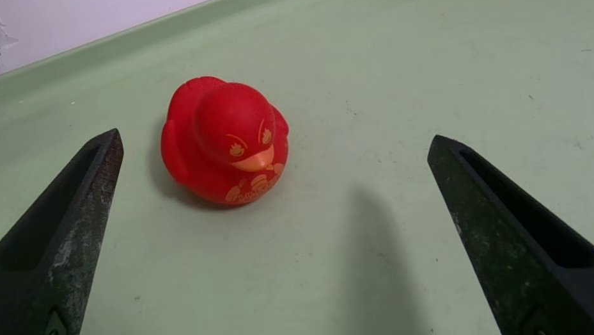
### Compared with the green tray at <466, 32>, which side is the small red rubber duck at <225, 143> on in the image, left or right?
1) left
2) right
1

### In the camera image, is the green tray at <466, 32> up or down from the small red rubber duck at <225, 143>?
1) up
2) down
1

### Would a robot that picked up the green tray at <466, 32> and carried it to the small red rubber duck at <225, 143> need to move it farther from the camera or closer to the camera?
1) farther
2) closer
2

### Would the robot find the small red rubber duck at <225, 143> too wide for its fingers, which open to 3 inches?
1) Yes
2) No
2

